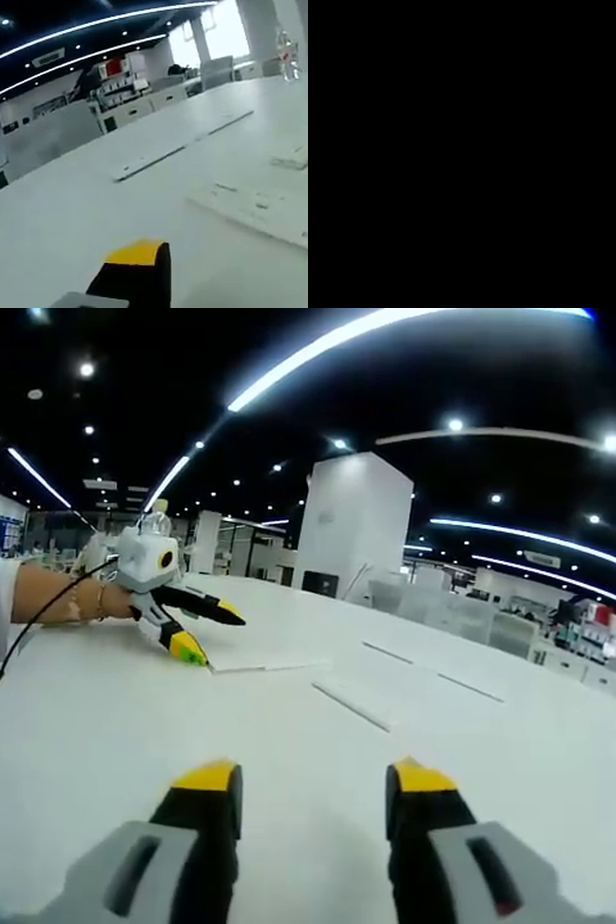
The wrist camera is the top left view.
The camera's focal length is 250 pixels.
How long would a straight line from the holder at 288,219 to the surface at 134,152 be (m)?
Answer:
roughly 0.385 meters
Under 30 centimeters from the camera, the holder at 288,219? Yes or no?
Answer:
yes
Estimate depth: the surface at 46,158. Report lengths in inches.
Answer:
The camera is 41.4 inches from the surface at 46,158.
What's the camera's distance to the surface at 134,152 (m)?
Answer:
The camera is 0.513 meters from the surface at 134,152.
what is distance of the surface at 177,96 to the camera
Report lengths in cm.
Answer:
Maybe 245.2 centimeters.
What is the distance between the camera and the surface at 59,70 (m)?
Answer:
6.184 meters or so.
